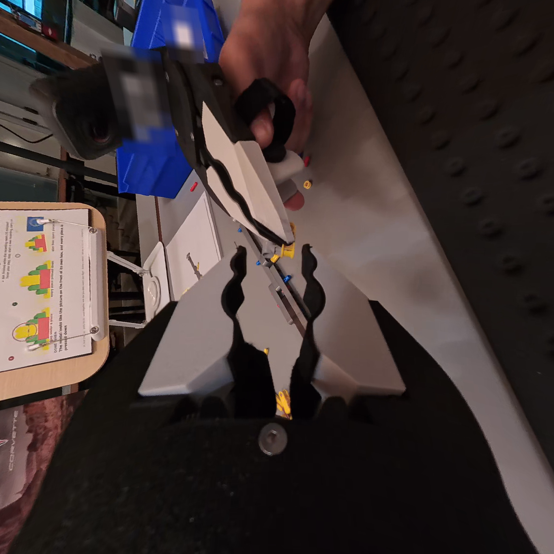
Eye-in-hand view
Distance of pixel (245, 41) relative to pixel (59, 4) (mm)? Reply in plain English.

Somewhere around 6514 mm.

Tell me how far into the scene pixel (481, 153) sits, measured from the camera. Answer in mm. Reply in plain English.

I'd say 134 mm.

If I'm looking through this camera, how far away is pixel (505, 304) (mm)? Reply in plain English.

125 mm from the camera.

